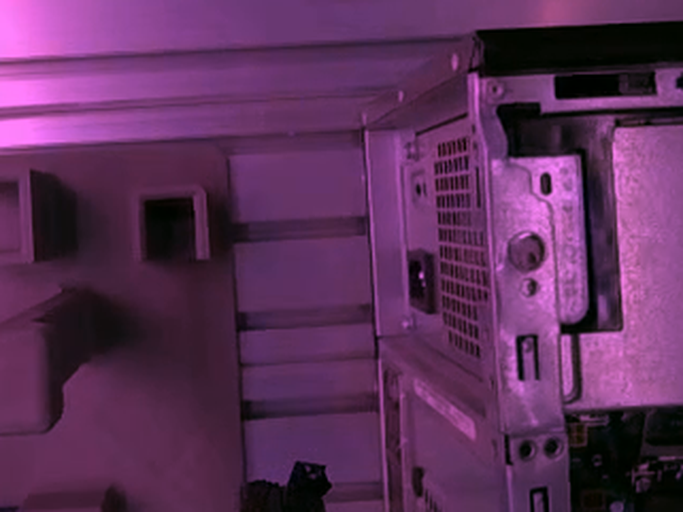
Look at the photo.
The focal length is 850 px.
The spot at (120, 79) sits 37.0 cm from the camera.
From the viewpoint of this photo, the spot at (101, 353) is 36.8 cm away.
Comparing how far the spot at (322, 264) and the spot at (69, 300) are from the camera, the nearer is the spot at (69, 300).
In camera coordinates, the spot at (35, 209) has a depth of 32.7 cm.
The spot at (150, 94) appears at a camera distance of 37.2 cm.
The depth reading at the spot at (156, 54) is 37.1 cm.
